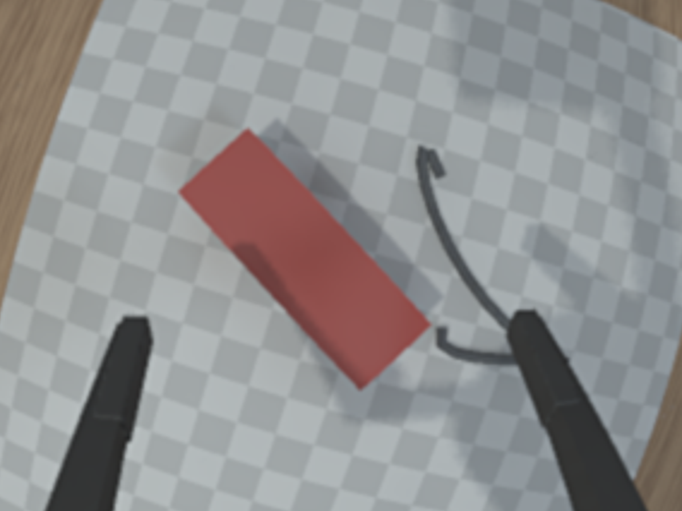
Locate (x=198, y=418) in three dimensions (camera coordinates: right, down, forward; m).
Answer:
(-0.058, 0.069, 0.209)

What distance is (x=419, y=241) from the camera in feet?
0.71

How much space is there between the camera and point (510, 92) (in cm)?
22.0

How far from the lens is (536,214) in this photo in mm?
220

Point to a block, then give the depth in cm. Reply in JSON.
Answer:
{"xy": [303, 260], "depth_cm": 18.3}

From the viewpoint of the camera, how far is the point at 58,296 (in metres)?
0.20

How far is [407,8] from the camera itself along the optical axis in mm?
217

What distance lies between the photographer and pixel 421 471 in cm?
21.6

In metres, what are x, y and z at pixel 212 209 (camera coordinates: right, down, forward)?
(-0.045, -0.016, 0.181)

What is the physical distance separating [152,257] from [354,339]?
0.09 metres

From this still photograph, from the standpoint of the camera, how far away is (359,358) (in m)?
0.18

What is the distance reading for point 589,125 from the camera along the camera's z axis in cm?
22.3

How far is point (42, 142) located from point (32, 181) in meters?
0.02
